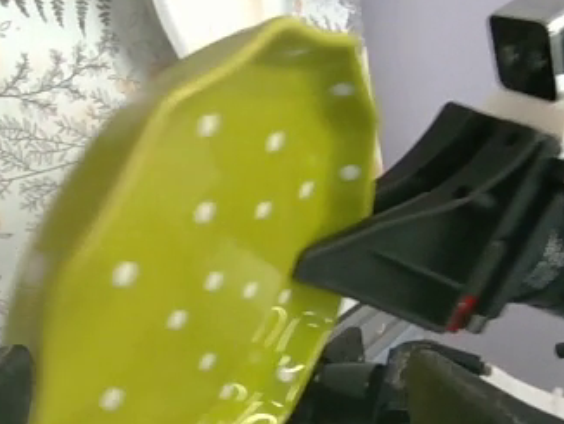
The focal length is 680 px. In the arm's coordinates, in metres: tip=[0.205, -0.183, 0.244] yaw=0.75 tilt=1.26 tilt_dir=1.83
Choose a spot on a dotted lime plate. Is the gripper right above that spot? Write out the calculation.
Dotted lime plate: at (170, 327)
Going straight down, the gripper lands at: (51, 362)
Offset right in the picture ≈ 0.060 m
Offset up in the picture ≈ 0.012 m
Picture right, in the arm's axes = (cos(yaw), sin(yaw)) = (cos(0.75), sin(0.75)) = (0.732, 0.682)
Picture up, in the arm's axes = (-sin(yaw), cos(yaw)) = (-0.682, 0.732)
Move = offset right × picture right + offset up × picture up = 0.060 × (0.732, 0.682) + 0.012 × (-0.682, 0.732) = (0.036, 0.050) m
Goal = tip + move = (0.205, -0.183) + (0.036, 0.050) = (0.241, -0.133) m
Length of the move = √(0.036² + 0.050²) = 0.062 m
Lined up (within 0.02 m)? 0.062 ≥ 0.02, so no
